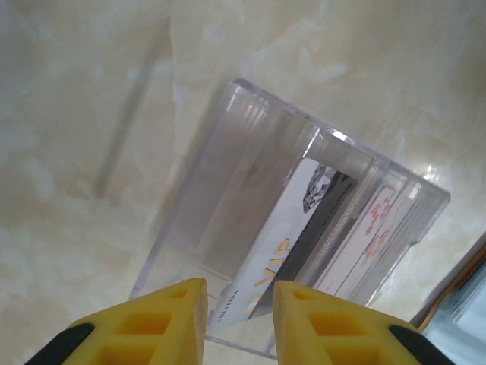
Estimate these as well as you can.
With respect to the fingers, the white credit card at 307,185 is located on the right.
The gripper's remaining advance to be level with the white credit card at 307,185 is 3.7 cm.
